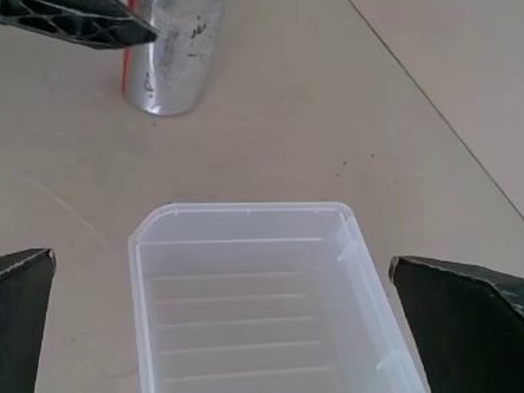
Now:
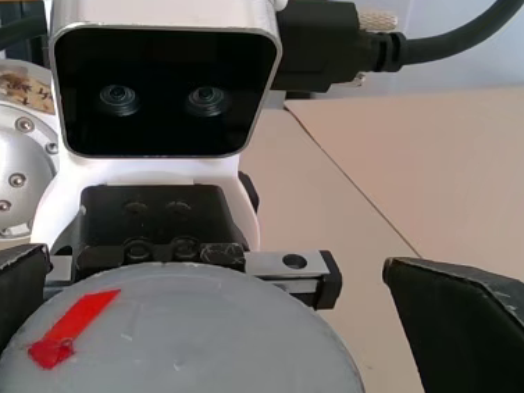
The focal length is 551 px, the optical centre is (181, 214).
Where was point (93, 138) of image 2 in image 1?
out of view
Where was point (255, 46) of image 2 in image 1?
out of view
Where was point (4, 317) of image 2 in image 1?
on the gripper
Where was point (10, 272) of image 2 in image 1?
on the gripper
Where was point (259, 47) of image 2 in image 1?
out of view
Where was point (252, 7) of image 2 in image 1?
out of view
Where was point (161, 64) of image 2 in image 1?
out of view
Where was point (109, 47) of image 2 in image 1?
out of view
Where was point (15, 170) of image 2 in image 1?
out of view
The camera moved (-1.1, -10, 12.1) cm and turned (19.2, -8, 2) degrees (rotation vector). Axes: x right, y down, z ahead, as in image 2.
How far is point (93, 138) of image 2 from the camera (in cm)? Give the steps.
Same point in image 1: out of view, so can't triangulate
Depth ~ 11.7 cm
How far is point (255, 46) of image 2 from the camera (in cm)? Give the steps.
Same point in image 1: out of view, so can't triangulate
Depth ~ 9.9 cm
